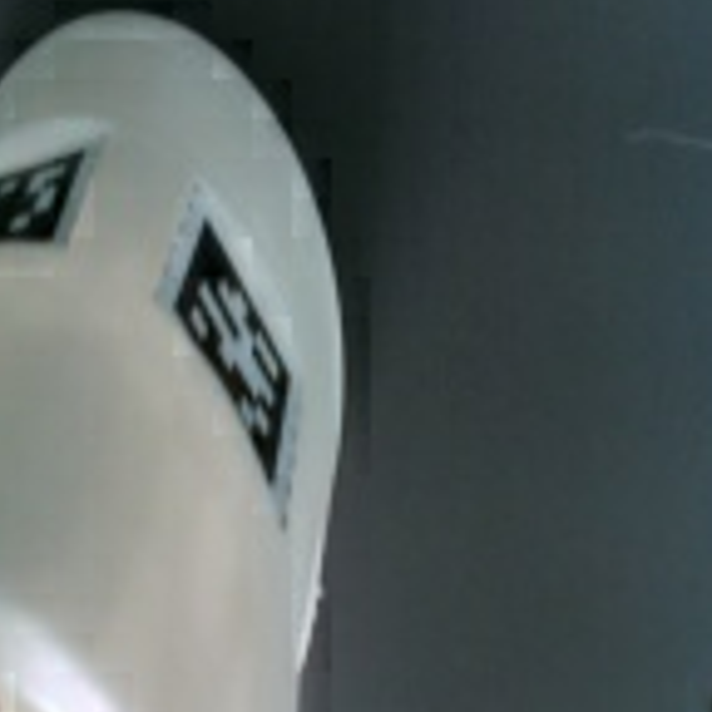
Q: I'd like the distance from the camera to point (269,32). (Unit: inches) Roughly is fine.
A: approximately 6 inches
Q: From where this photo was taken, how far away is point (709,215) in inches? Roughly is fine.
A: approximately 7 inches
Q: Is point (348,551) out past 16 inches from the camera? (yes/no)
A: no
